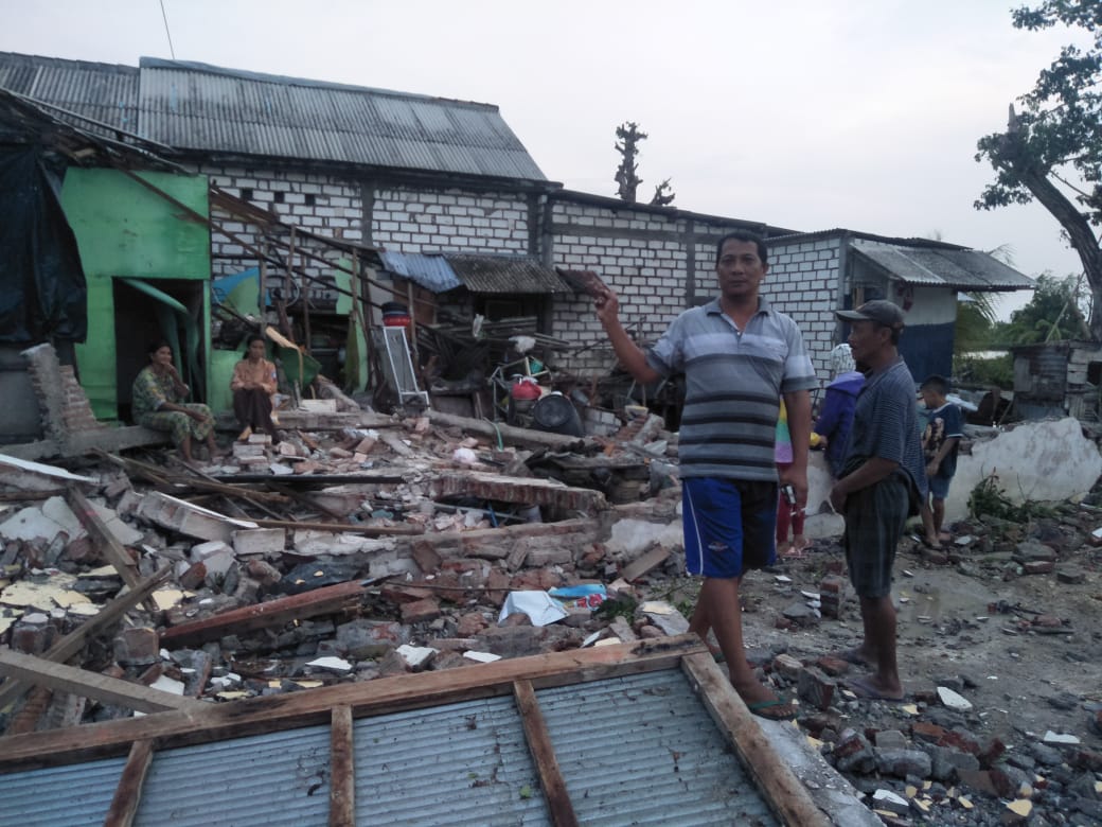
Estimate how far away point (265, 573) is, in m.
5.125
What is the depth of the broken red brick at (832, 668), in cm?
381.2
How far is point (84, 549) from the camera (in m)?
5.156
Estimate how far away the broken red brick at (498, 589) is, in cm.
523.8
